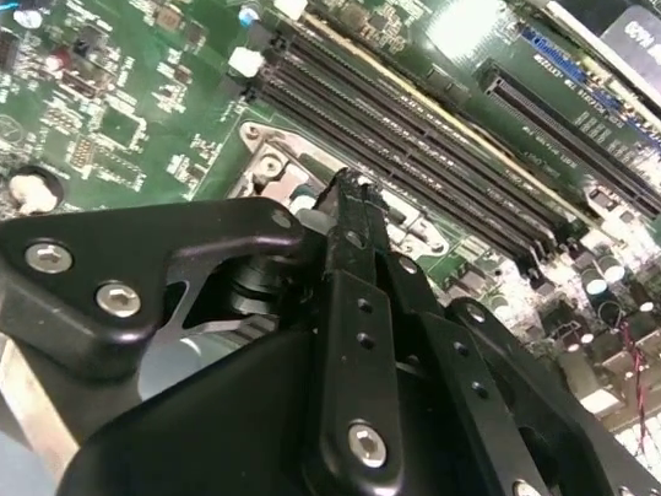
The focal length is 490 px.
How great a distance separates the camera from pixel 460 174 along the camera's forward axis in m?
0.19

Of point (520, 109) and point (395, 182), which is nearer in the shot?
point (520, 109)

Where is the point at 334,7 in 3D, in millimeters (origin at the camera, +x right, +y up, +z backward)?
(1, 80, -159)

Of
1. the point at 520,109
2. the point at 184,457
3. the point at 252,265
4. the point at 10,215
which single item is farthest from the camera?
the point at 10,215

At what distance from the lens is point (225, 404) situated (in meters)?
0.07

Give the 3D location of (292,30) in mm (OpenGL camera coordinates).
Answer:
(-13, 72, -159)

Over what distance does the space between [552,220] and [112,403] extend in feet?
0.59

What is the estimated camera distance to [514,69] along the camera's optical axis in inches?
6.61

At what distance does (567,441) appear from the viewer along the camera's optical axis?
91mm

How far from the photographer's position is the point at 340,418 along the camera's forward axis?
65 mm

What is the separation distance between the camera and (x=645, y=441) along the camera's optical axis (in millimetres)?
218

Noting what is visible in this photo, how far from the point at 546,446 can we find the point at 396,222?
123 mm

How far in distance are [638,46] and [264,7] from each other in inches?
4.29

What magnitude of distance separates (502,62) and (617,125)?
0.05 metres

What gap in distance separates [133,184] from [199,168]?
0.03 metres

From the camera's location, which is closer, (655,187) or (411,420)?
(411,420)

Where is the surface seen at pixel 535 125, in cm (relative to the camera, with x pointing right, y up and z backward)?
(7.2, 4.3, -17.0)

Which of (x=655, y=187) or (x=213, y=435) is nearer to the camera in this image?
(x=213, y=435)

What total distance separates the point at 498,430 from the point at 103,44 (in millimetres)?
175

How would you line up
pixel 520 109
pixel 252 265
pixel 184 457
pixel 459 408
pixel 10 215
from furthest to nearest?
1. pixel 10 215
2. pixel 520 109
3. pixel 252 265
4. pixel 459 408
5. pixel 184 457

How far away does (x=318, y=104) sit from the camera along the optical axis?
17.8 centimetres

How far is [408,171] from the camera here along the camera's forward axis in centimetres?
19.4

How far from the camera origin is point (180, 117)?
0.19 metres
